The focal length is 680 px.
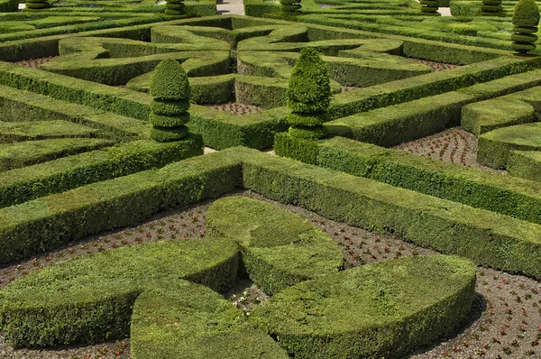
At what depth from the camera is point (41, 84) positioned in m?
23.0

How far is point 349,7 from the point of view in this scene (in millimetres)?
40500

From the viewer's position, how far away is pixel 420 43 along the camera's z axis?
29.9 m

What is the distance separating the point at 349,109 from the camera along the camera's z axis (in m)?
20.7

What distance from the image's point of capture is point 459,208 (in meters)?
13.5

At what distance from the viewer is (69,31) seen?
3250 centimetres

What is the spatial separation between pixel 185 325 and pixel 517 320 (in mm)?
5324

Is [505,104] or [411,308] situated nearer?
[411,308]

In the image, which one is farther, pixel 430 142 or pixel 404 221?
pixel 430 142

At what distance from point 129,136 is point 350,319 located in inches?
395

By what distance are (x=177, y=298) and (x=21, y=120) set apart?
42.5 ft

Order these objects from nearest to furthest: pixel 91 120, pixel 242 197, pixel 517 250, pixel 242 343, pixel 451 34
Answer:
pixel 242 343, pixel 517 250, pixel 242 197, pixel 91 120, pixel 451 34

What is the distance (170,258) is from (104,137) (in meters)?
7.68

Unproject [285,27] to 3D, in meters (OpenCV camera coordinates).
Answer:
(0.73, -7.42, 33.22)

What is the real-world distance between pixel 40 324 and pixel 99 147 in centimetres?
770

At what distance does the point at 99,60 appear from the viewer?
2611cm

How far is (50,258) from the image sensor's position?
12891 millimetres

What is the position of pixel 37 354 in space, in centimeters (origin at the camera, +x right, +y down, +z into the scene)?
(-347, 260, 1013)

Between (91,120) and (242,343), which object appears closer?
(242,343)

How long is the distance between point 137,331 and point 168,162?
7.62m

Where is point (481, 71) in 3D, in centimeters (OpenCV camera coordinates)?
(776, -395, 2497)

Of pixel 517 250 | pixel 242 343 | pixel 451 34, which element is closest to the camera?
pixel 242 343

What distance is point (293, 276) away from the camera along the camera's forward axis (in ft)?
37.3
